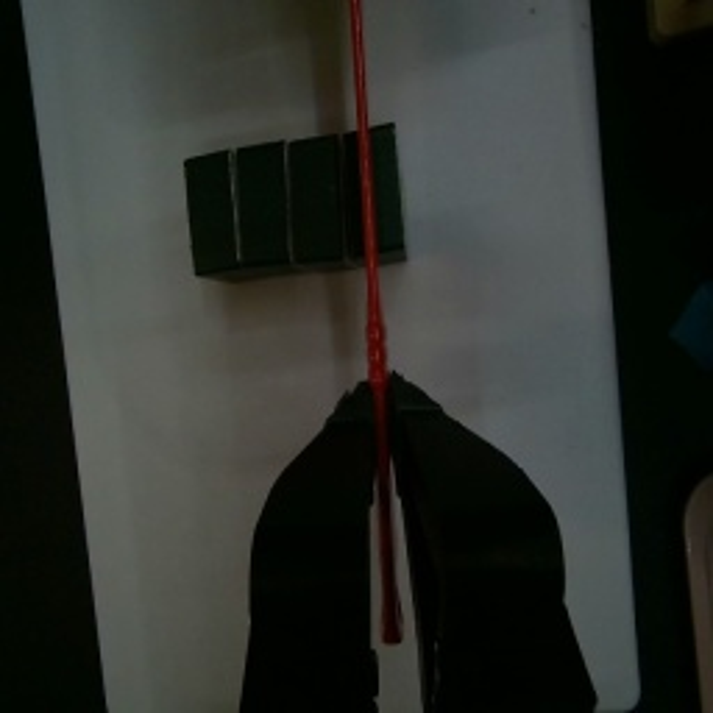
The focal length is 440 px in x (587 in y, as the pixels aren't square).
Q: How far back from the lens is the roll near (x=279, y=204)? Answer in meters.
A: 0.169
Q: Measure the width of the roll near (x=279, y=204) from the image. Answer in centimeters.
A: 2.2
